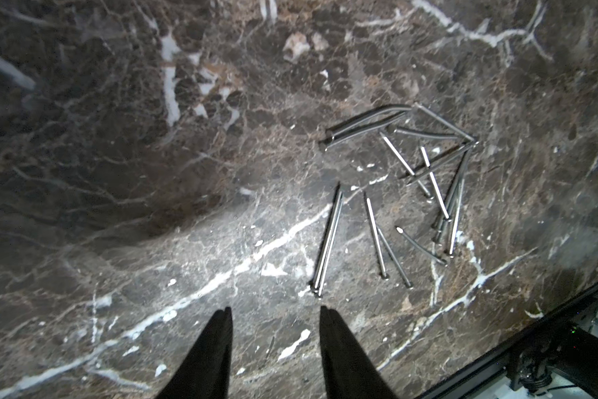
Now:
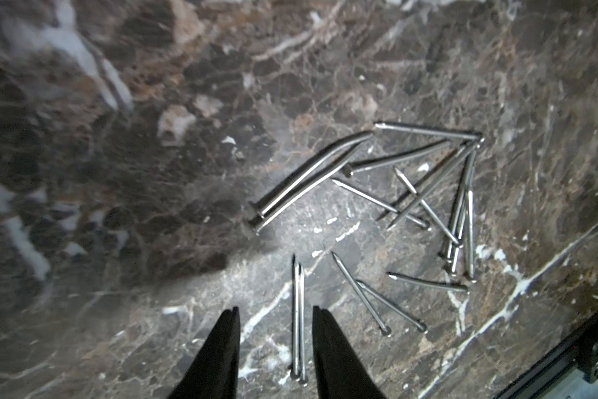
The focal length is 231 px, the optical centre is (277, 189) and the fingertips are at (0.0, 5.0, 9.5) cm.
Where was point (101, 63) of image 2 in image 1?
out of view
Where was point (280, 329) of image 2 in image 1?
[313, 243]
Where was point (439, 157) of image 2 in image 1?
[447, 146]
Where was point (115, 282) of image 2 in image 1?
[217, 150]
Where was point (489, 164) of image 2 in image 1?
[476, 166]
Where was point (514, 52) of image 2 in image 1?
[505, 90]
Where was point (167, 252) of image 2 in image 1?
[259, 142]
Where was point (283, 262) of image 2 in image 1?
[331, 184]
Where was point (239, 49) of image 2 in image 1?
[349, 13]
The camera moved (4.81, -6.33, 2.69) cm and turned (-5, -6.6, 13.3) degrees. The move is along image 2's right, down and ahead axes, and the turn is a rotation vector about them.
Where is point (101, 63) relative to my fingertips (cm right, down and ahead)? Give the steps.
Same point in image 1: out of view, so can't triangulate
Estimated depth ≈ 8.4 cm
Right of the camera ≈ -6.4 cm
Down from the camera ≈ -4.3 cm
Offset = (right, down, depth) − fingertips = (-6.4, -4.3, 8.4) − (0.0, 5.0, 9.5) = (-6.4, -9.3, -1.1) cm
Would closing now pinch that exact spot? no
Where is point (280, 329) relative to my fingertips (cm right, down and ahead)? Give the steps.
Same point in image 1: (313, 243)
Lens distortion: small
Without the rotation = (313, 243) rotated by (5, 6.6, -13.3) degrees = (349, 211)
Shift in y = 211 − 329 = -118 px
Pixels from centre = 211 − 189 = 22 px
Depth = (focal length × move down − pixels from centre × move ahead) / shift = (231 × (-6.33) − 22 × 2.69) / (-118) = (-1462.23 − 59.18) / (-118) = -1521.41 / (-118) = 12.9 cm
Right of the camera ≈ 0.2 cm
Down from the camera ≈ 7.3 cm
Offset = (right, down, depth) − fingertips = (0.2, 7.3, 12.9) − (0.0, 5.0, 9.5) = (0.2, 2.3, 3.4) cm
Would closing now pinch that exact spot? no
